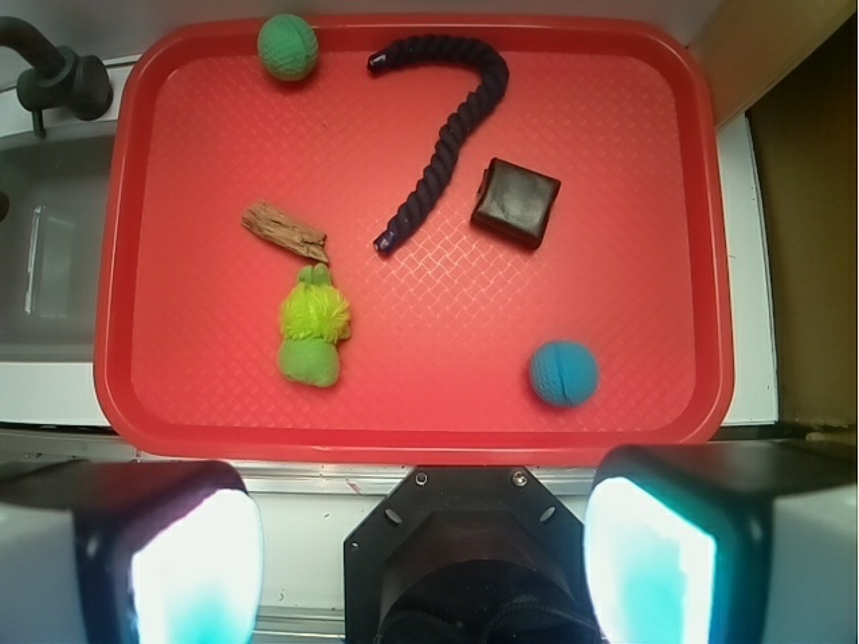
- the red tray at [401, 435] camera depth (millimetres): 272
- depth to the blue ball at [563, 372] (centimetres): 25
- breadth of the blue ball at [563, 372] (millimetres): 41
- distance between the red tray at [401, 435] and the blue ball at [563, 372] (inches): 4
